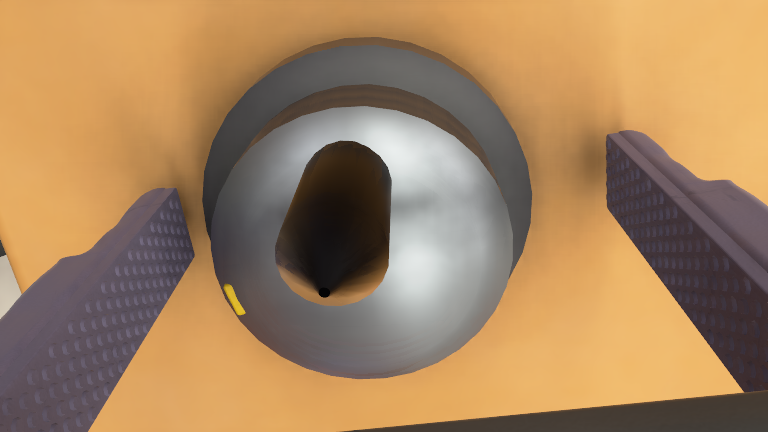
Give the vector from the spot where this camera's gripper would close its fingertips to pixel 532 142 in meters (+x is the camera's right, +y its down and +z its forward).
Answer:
(0.044, -0.017, 0.004)

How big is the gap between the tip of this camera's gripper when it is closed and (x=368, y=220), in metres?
0.082

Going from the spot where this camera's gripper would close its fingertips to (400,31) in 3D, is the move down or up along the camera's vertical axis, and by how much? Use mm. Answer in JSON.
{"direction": "up", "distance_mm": 49}

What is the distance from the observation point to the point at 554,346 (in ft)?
0.793

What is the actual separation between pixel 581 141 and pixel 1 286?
119.7cm

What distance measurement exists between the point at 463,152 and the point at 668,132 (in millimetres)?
81

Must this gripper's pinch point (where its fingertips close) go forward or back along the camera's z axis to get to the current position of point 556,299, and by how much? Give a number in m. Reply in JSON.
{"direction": "forward", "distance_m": 0.026}

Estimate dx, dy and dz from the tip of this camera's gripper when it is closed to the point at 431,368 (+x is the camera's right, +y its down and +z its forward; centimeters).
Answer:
(1.5, 6.1, 3.8)

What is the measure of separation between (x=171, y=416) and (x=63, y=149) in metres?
0.108

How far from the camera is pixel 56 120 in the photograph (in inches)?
8.40

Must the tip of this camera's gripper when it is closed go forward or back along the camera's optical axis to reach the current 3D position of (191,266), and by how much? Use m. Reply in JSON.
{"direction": "forward", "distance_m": 0.024}

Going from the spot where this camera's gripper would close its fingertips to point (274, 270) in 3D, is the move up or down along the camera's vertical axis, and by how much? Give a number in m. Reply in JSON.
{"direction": "down", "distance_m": 0.020}

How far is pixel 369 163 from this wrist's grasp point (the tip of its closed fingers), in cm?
5.6

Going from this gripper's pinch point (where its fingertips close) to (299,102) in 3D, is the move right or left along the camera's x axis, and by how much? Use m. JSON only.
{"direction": "left", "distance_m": 0.025}

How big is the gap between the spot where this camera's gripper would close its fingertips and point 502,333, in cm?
6.9

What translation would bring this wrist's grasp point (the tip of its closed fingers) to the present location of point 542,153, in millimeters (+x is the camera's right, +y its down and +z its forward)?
(47, -14, 6)

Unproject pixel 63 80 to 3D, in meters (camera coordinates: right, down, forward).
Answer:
(-0.098, -0.041, 0.208)

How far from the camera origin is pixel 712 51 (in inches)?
7.89

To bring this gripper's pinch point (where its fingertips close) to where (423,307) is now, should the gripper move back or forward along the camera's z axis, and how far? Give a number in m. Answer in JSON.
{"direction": "back", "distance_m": 0.029}

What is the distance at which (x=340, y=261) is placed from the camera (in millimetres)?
121
